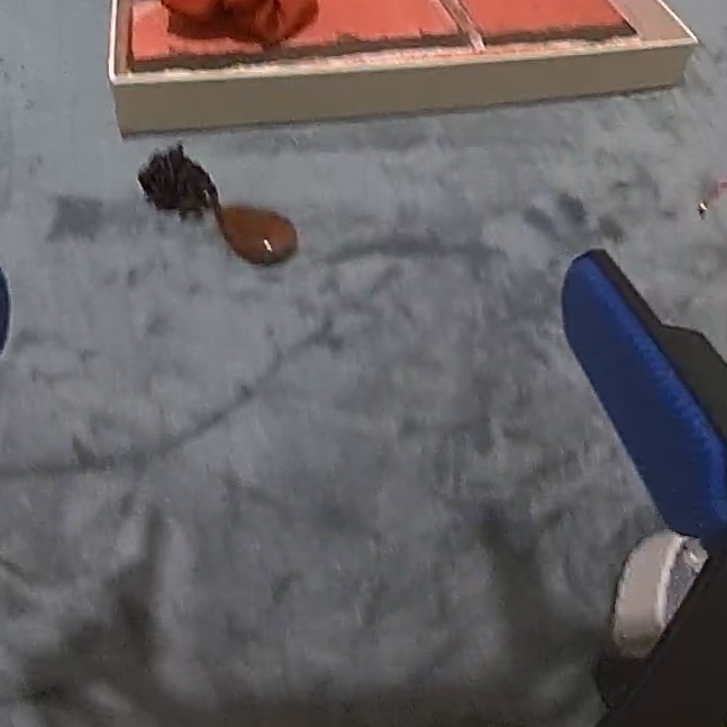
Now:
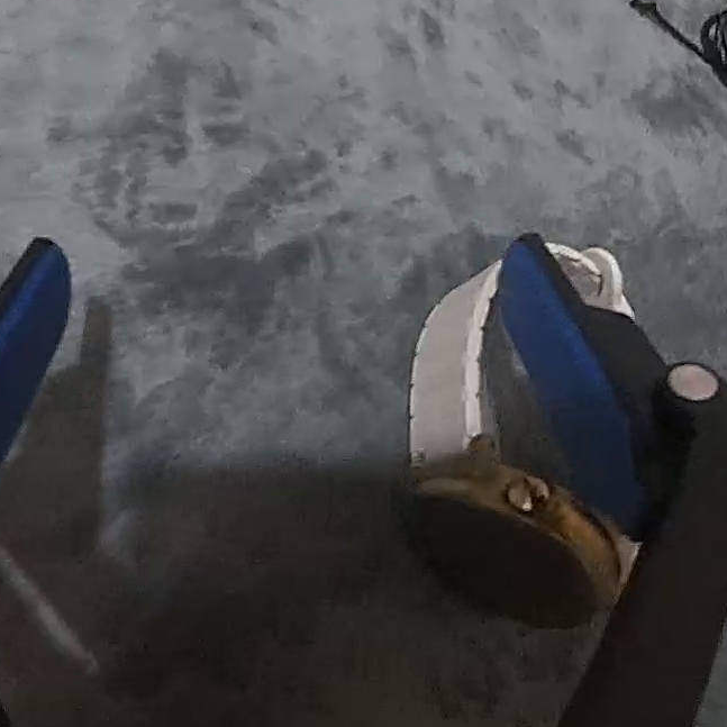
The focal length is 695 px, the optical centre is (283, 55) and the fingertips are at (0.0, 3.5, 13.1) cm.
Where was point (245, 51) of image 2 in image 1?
[529, 373]
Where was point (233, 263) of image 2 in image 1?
[518, 521]
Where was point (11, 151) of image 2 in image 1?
[372, 437]
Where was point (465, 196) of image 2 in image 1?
[657, 478]
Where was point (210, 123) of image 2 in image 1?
[507, 426]
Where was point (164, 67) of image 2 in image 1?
[477, 385]
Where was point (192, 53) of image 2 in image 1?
[495, 374]
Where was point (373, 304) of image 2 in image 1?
[597, 546]
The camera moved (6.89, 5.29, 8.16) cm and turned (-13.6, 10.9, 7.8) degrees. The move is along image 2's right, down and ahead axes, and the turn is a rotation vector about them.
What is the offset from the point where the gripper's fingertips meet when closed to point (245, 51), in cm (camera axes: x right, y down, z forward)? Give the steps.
In image 1: (529, 373)
Lens distortion: too large to triangulate
Estimated depth ≈ 18.9 cm
Right of the camera = (x − centre x) × depth / focal length = (245 − 283) × 18.9 / 695 = -1.0 cm
Down from the camera = (y − centre y) × depth / focal length = (51 − 55) × 18.9 / 695 = -0.1 cm
From the fingertips = (right, down, depth) − fingertips = (-1.0, -0.1, 18.9) − (0.0, 3.5, 13.1) = (-1.0, -3.6, 5.8) cm
Between the fingers? no
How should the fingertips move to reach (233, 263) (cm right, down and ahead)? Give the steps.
In image 1: (518, 521)
Lens distortion: too large to triangulate
Estimated depth ≈ 14.9 cm
Right of the camera = (x − centre x) × depth / focal length = (233 − 283) × 14.9 / 695 = -1.1 cm
Down from the camera = (y − centre y) × depth / focal length = (263 − 55) × 14.9 / 695 = 4.5 cm
From the fingertips = (right, down, depth) − fingertips = (-1.1, 4.5, 14.9) − (0.0, 3.5, 13.1) = (-1.1, 1.0, 1.8) cm
Between the fingers? maybe
